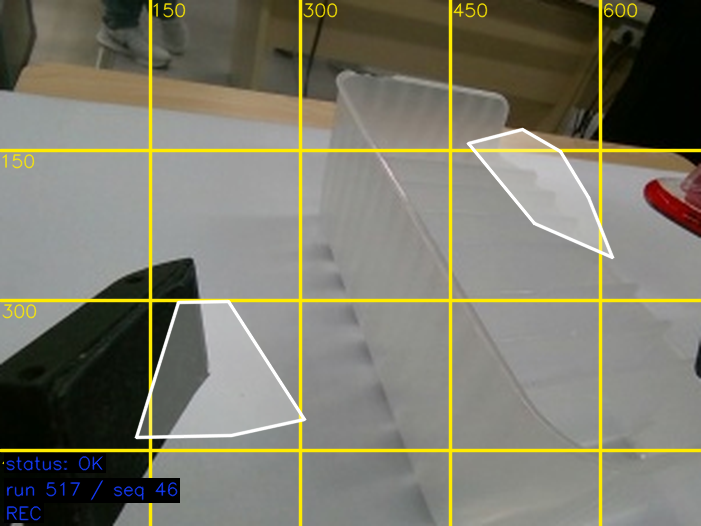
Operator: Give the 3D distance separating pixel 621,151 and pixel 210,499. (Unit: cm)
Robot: 65.0
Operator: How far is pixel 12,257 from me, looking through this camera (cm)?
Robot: 24.3
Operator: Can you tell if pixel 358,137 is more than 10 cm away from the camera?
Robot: yes
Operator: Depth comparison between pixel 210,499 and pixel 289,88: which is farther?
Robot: pixel 289,88
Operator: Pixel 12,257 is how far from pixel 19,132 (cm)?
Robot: 10.9
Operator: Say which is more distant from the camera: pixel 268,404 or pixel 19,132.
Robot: pixel 19,132
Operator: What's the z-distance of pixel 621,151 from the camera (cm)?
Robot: 63.1
